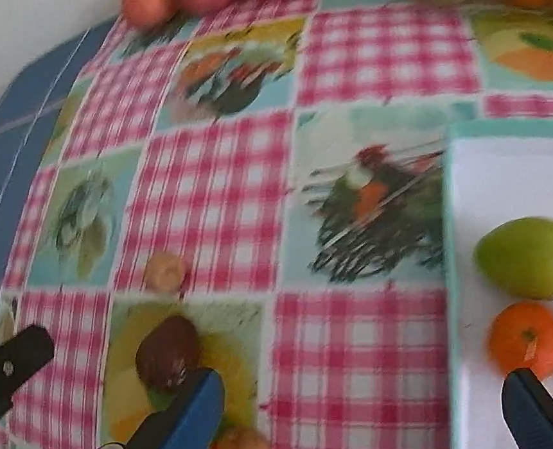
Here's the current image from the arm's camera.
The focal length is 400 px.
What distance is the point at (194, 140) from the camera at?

Approx. 286 mm

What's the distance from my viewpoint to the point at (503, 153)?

Approx. 193 mm

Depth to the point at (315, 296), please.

Approx. 204 mm

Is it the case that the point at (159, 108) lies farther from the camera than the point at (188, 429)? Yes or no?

Yes

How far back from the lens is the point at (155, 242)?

Approx. 261 mm

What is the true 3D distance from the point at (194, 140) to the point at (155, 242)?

Approx. 80 mm

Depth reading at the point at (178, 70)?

Approx. 335 mm

